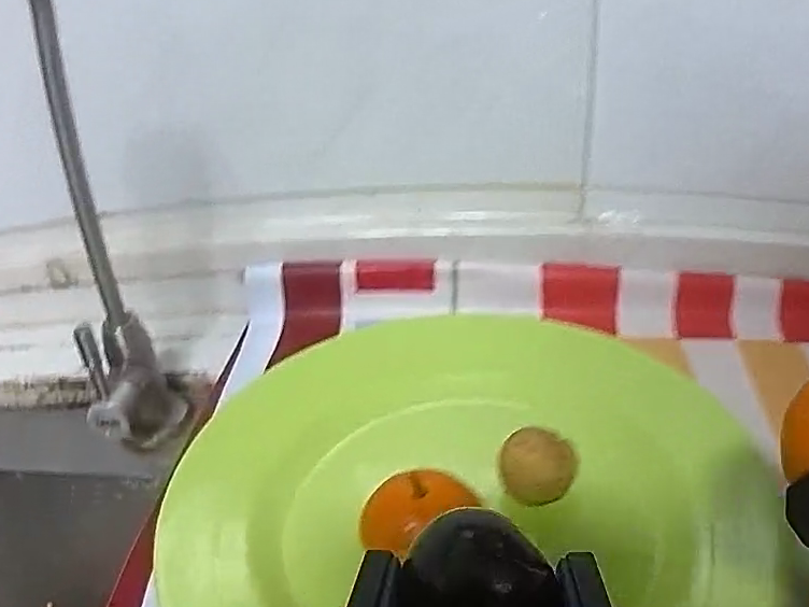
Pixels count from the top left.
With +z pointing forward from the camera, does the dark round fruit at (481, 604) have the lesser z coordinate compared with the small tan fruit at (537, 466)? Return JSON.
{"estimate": "yes"}

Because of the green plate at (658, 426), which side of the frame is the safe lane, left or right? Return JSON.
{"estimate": "left"}

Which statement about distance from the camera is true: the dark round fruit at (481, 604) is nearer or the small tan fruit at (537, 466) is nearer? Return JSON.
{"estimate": "the dark round fruit is nearer"}

